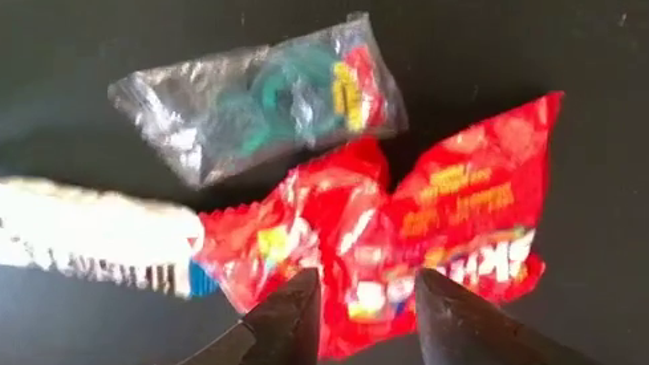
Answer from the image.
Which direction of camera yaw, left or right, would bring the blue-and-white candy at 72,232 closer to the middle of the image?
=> left
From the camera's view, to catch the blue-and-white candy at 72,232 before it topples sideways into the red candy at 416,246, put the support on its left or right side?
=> right
